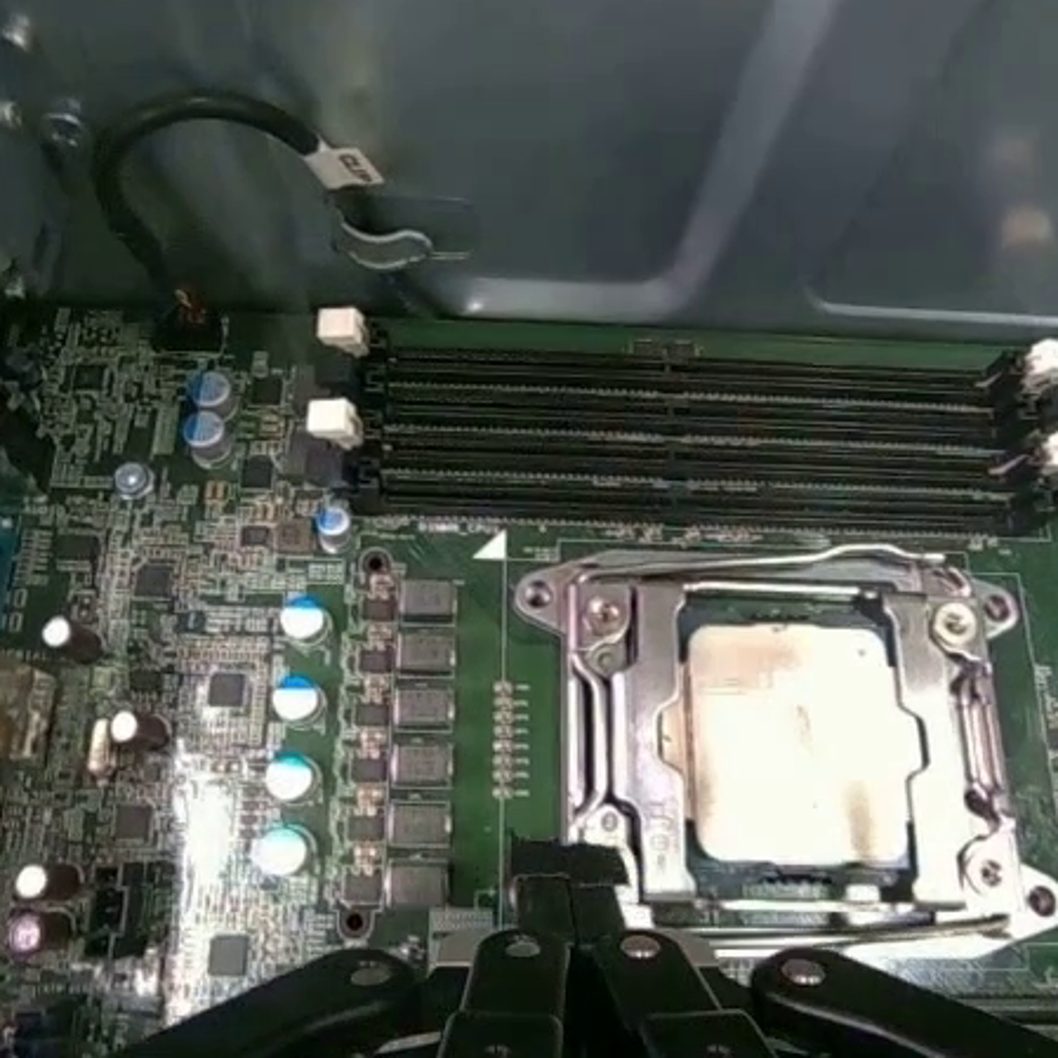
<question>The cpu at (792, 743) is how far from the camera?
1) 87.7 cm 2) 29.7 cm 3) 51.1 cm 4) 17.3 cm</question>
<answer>4</answer>
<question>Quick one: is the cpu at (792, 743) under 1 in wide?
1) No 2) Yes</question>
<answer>1</answer>
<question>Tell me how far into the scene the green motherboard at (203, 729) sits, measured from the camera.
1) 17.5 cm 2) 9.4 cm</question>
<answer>1</answer>
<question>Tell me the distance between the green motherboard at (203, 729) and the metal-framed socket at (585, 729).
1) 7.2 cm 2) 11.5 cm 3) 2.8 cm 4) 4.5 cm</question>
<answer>1</answer>
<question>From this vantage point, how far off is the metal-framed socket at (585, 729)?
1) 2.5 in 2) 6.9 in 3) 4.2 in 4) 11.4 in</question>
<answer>2</answer>
